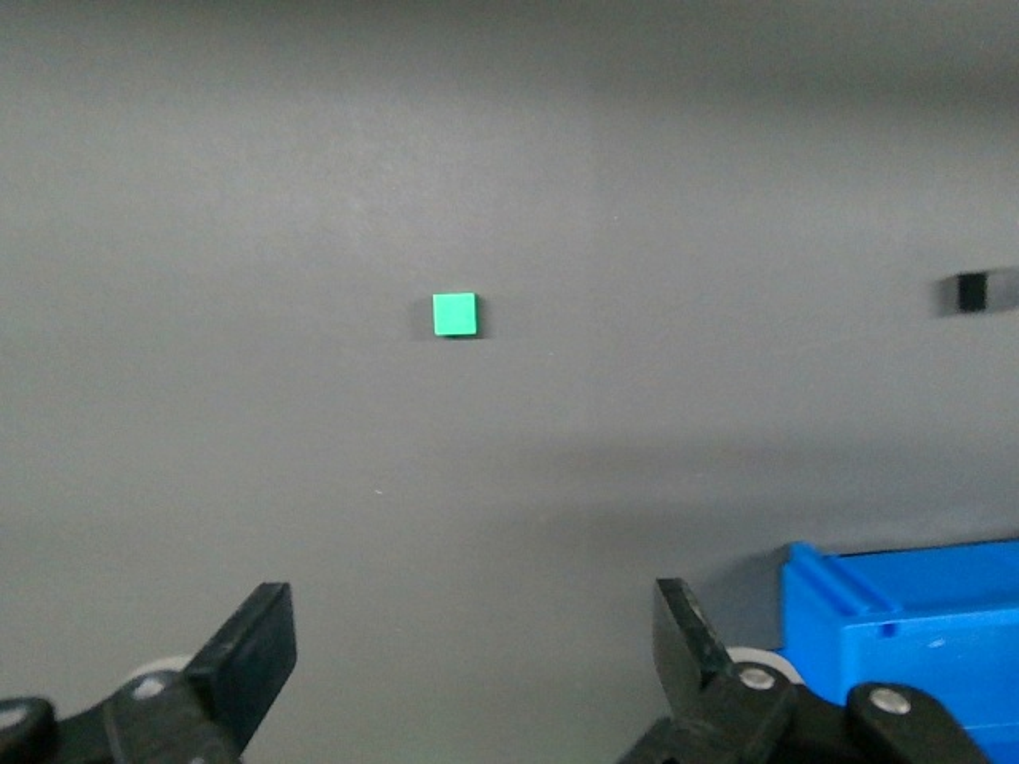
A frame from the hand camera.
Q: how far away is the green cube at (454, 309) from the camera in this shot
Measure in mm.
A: 535 millimeters
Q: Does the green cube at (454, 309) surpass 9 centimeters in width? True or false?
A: false
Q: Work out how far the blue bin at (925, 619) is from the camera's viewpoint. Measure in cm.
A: 45.7 centimeters
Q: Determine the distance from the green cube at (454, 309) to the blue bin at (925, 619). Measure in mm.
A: 440 millimeters
